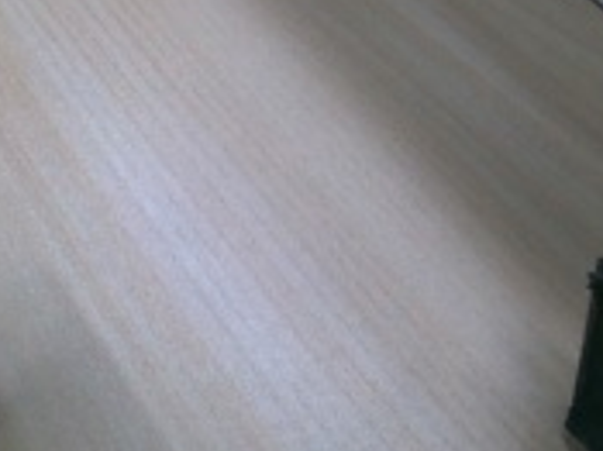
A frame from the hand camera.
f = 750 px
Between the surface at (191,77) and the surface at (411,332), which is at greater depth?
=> the surface at (191,77)
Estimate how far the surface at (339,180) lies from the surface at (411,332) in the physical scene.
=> 28 millimetres
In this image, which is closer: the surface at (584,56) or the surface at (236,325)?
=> the surface at (236,325)
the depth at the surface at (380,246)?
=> 118 millimetres
